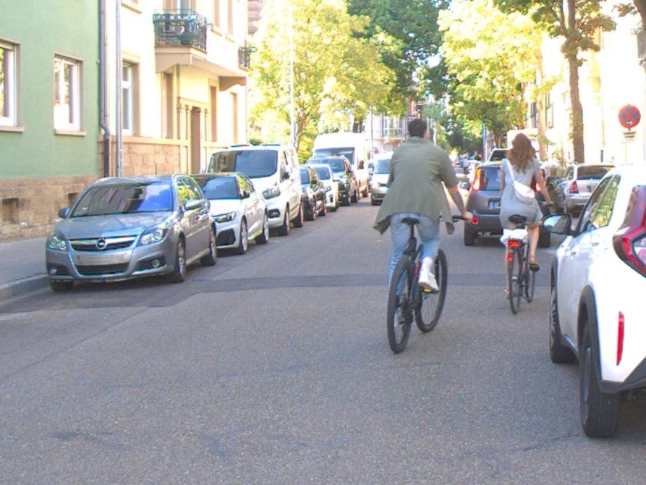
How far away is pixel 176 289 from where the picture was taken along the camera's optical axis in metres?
15.3

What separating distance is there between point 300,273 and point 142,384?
803 cm

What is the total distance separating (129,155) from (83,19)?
4501 mm

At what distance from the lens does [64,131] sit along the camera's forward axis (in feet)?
84.5

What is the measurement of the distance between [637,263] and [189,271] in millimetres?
10980

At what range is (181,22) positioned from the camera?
34957mm

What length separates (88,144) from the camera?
1062 inches

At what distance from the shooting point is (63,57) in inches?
1003

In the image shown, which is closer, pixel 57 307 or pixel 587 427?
pixel 587 427

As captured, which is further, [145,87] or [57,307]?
[145,87]

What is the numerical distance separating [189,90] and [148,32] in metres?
4.49

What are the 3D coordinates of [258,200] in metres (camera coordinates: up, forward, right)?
(0.77, 22.85, -1.23)

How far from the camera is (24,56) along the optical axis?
75.9 feet

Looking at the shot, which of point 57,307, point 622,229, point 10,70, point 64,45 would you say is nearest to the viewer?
point 622,229

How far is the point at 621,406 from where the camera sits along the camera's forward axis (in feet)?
20.2

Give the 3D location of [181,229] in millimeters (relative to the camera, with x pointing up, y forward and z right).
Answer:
(168, 15988, -1890)

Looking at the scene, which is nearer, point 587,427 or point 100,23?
point 587,427

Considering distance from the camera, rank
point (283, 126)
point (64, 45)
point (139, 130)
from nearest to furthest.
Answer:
point (64, 45)
point (139, 130)
point (283, 126)

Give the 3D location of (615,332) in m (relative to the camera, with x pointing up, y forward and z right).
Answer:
(-0.47, 6.21, 1.57)

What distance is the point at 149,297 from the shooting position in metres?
14.5

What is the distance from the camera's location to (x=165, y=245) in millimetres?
15553

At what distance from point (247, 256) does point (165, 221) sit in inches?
191

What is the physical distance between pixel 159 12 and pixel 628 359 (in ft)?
93.7
